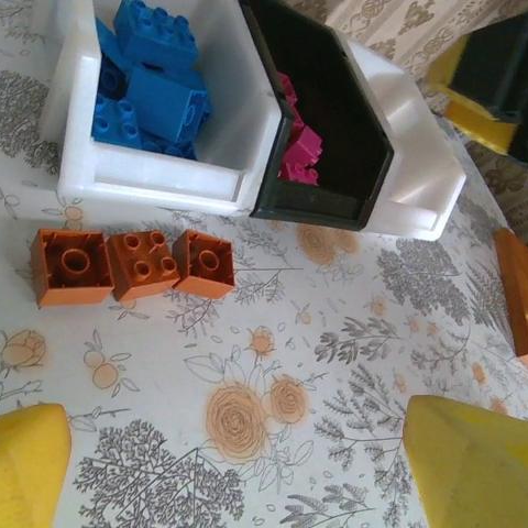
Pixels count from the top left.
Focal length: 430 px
If you stuck a marker halfway between the diamond-turned brown-orange lego seen at (72, 270) and the blue lego seen at (154, 37), which side of the marker would the blue lego seen at (154, 37) be on, left or right?

right

Looking from the camera, where would a wedge on the blue lego seen at (154, 37) stop it from drifting sideways into the diamond-turned brown-orange lego seen at (72, 270), right or left?

left

To find the blue brick seen at (169, 107) in a copy of this photo flipped top-to-bottom, should you look on the right or left?

left

